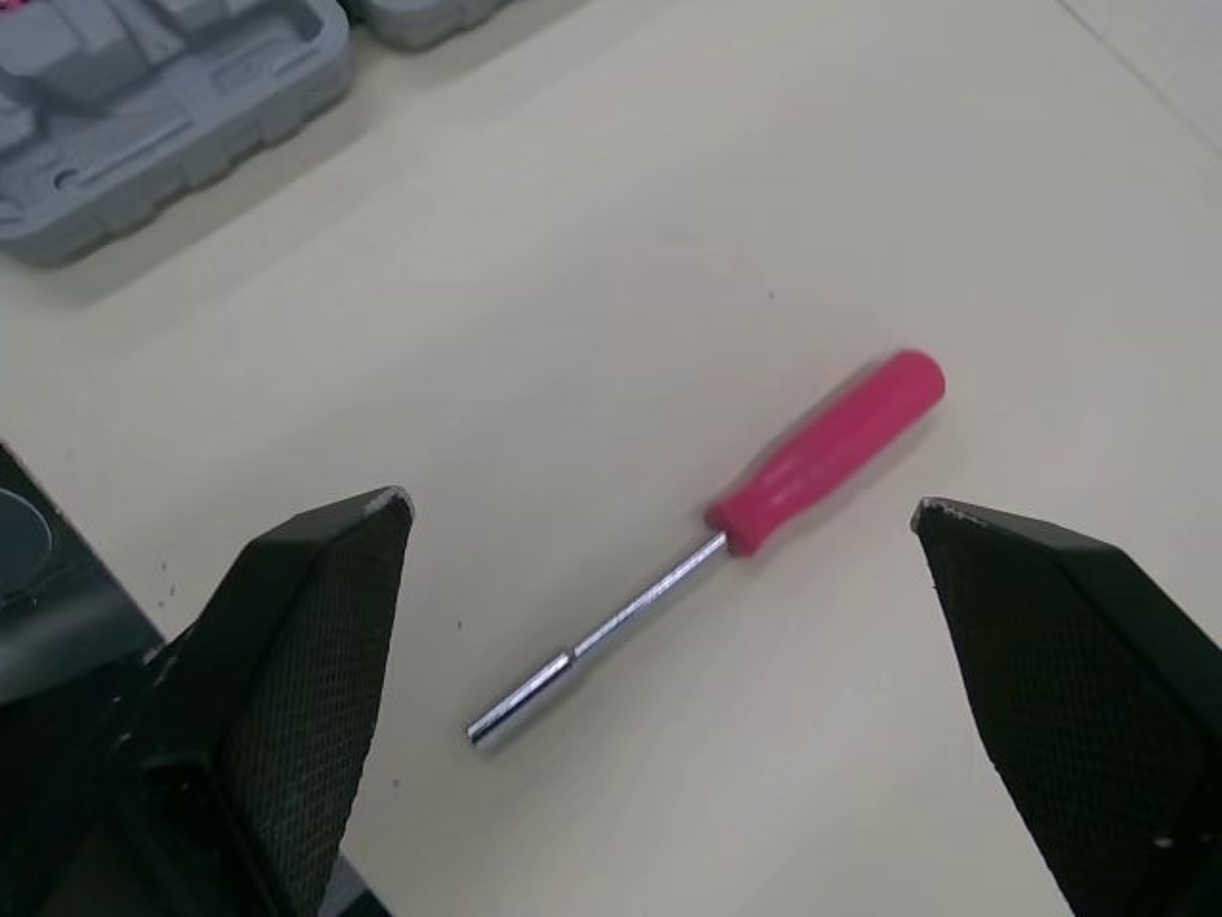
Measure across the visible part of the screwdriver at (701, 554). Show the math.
True size ≈ 17.1 cm
Endpoints: (472, 744), (935, 362)
Size in pixels = sqrt((935 - 472)^2 + (744 - 362)^2) = 600 px
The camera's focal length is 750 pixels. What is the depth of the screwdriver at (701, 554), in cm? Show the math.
Distance from the camera = focal length * true size / size in pixels = 750 * 17.1 / 600 = 21.4 cm
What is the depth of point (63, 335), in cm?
20.3
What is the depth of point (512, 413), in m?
0.22
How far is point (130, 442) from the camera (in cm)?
20.0
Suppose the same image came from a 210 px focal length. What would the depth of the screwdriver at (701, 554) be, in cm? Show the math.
Distance from the camera = focal length * true size / size in pixels = 210 * 17.1 / 600 = 6.0 cm
